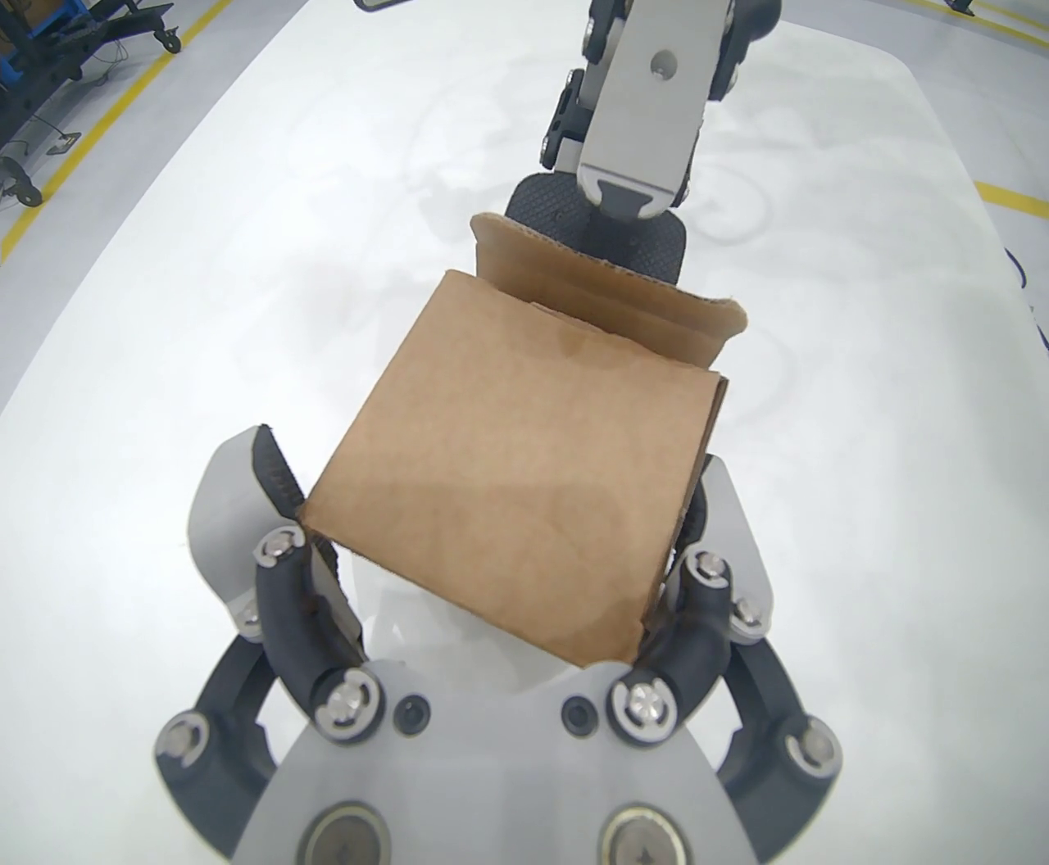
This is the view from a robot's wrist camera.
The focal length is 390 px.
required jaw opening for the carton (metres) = 0.081
